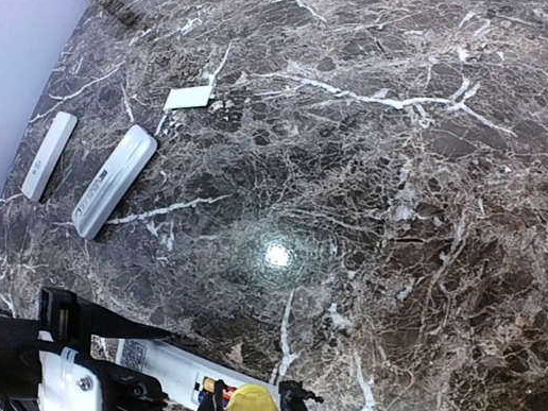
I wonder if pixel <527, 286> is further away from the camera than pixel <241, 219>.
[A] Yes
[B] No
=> [B] No
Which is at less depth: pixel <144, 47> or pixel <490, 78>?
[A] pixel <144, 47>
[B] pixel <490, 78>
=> [B] pixel <490, 78>
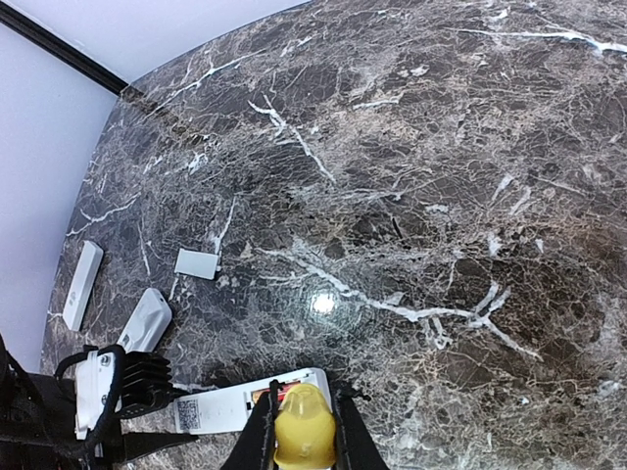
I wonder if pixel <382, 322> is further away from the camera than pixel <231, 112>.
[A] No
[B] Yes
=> [A] No
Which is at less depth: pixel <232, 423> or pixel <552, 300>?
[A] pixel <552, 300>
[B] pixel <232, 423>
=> [A] pixel <552, 300>
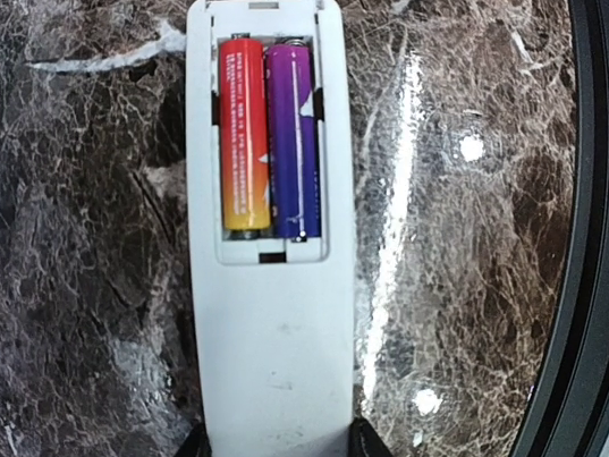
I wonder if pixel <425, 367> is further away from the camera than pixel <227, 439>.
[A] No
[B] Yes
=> [B] Yes
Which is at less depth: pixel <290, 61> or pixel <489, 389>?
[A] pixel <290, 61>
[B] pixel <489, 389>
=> [A] pixel <290, 61>
